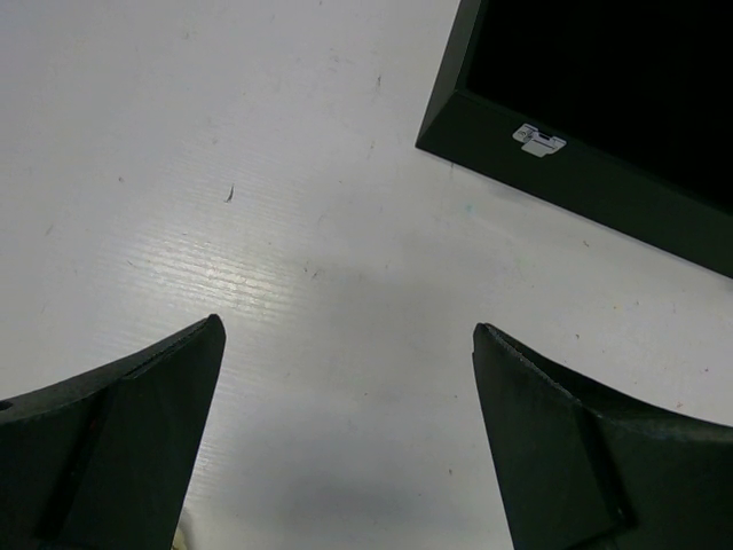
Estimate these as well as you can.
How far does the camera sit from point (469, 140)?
~0.31 m
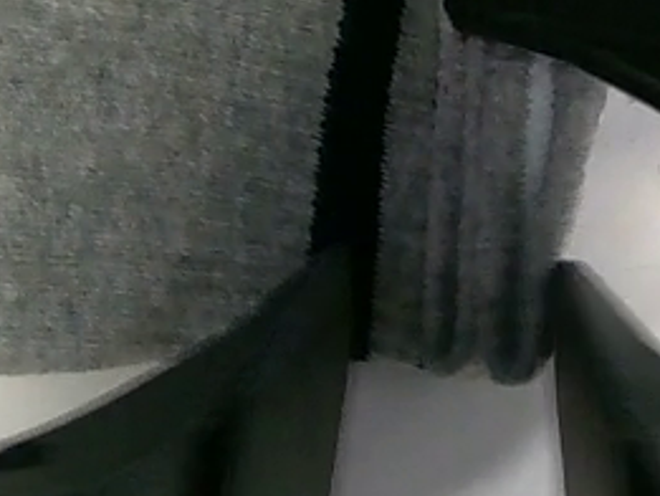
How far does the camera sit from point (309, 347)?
~0.11 m
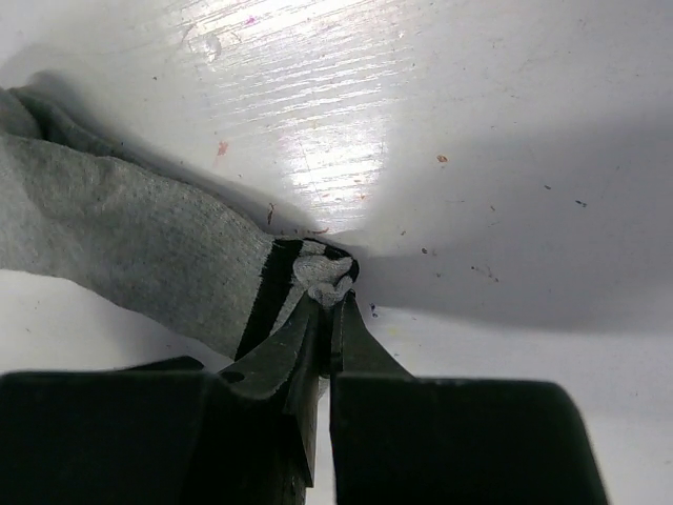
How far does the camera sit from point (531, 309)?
~0.14 m
